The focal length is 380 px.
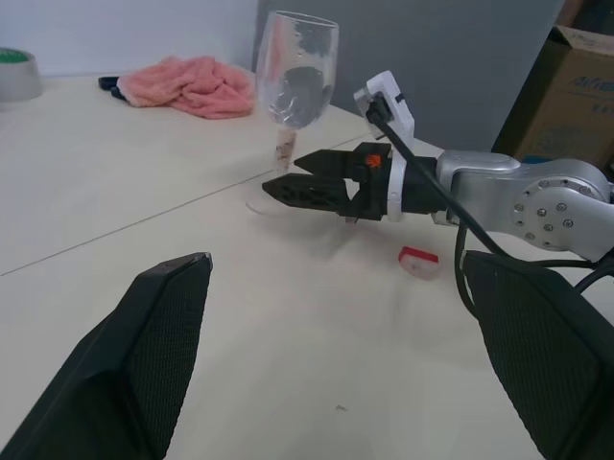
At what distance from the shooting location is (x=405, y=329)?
28.5 centimetres

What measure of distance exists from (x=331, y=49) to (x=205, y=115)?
309 mm

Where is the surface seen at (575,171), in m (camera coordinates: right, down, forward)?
(0.177, -0.040, 0.247)

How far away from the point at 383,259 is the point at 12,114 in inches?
18.48

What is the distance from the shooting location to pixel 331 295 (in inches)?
11.84

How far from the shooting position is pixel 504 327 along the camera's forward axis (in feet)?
0.275

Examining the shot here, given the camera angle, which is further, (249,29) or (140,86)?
(249,29)

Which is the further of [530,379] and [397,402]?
[397,402]

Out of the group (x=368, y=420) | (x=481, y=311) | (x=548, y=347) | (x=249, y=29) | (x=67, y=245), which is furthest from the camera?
(x=249, y=29)

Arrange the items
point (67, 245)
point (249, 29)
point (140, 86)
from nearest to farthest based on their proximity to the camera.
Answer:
1. point (67, 245)
2. point (140, 86)
3. point (249, 29)

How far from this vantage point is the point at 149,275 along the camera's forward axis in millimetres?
80

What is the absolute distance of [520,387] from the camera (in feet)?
0.254

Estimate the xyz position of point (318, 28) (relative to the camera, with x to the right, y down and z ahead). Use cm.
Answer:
(0.9, -15.3, 28.0)

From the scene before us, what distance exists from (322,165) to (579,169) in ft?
0.618

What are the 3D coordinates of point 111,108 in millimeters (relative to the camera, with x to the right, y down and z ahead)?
(-272, -172, 522)

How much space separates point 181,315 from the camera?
8.1 cm

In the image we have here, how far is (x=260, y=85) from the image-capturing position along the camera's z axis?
1.039 ft

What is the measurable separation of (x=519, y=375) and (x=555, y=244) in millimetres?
221

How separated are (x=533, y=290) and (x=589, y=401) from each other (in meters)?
0.021

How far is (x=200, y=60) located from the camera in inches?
22.32

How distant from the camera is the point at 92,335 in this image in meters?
0.064

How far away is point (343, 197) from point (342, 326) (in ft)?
0.331
